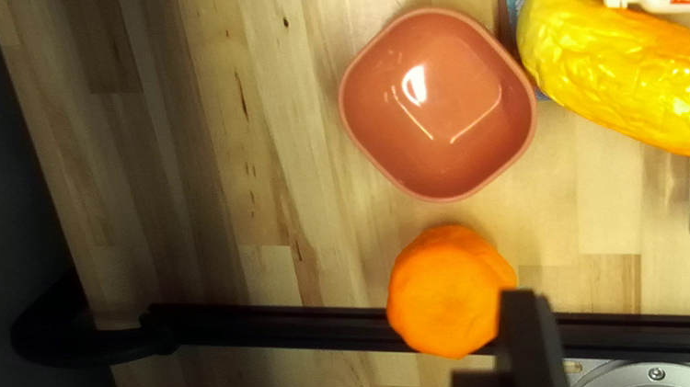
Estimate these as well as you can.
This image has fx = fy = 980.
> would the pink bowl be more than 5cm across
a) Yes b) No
a
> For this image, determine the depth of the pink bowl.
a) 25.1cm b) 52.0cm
b
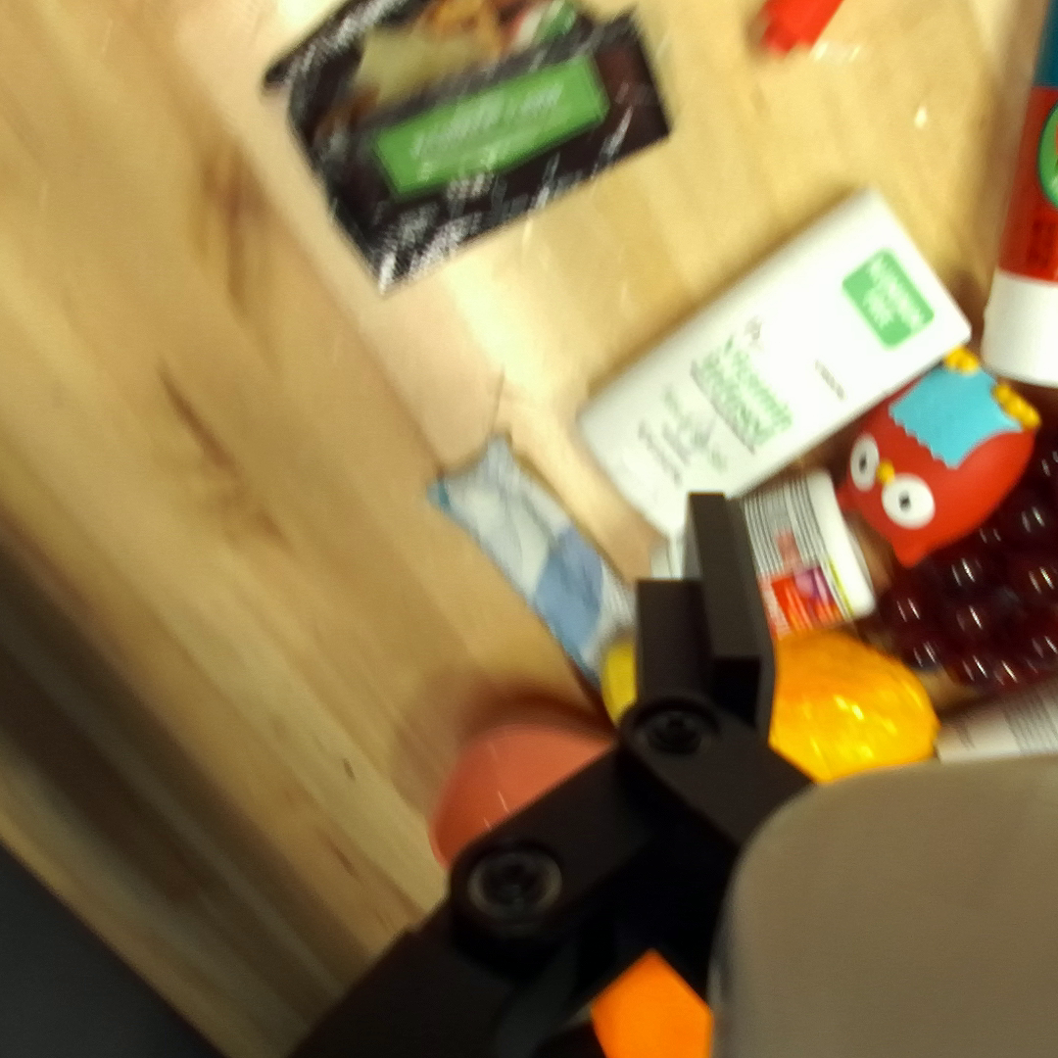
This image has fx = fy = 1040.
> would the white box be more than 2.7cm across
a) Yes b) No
a
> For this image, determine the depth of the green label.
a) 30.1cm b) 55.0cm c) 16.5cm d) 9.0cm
a
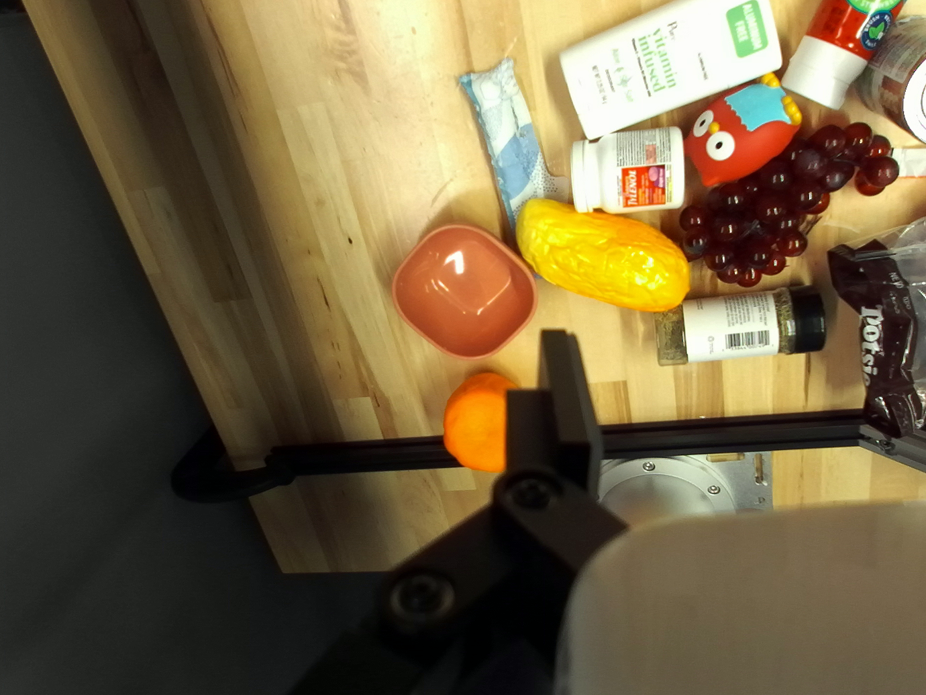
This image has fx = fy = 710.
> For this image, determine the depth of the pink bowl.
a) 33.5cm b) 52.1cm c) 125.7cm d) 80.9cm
b
